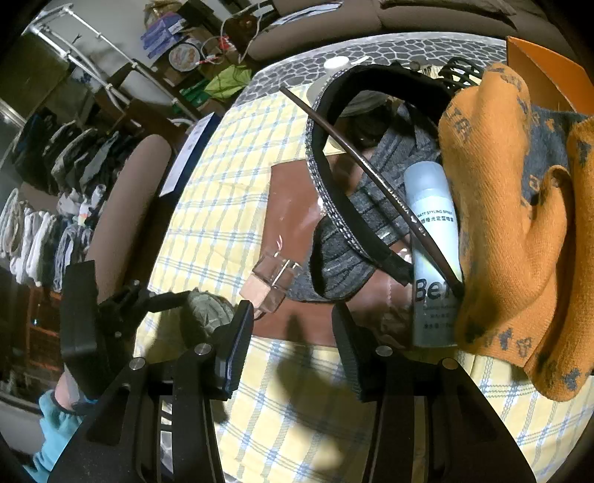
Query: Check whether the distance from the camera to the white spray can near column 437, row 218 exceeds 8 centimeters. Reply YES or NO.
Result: YES
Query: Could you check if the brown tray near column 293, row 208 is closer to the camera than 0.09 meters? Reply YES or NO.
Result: NO
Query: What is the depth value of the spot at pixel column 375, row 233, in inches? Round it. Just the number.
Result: 6
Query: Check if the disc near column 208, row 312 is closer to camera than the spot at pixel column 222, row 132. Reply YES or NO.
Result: YES
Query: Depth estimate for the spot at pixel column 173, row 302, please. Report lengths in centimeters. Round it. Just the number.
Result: 21
